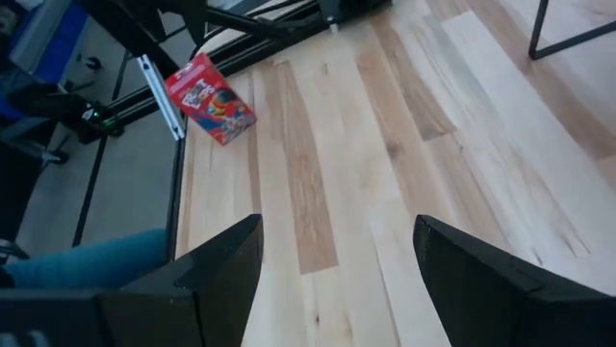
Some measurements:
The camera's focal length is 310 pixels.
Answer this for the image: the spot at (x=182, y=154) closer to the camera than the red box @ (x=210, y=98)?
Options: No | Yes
No
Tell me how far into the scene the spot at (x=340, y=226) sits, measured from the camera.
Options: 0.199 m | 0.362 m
0.362 m
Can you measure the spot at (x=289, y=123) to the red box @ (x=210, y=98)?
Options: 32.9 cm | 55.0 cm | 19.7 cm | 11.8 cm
11.8 cm
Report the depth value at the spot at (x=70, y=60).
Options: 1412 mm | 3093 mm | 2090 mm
2090 mm
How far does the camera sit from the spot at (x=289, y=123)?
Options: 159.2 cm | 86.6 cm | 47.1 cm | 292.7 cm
47.1 cm
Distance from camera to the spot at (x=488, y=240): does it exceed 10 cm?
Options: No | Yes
Yes
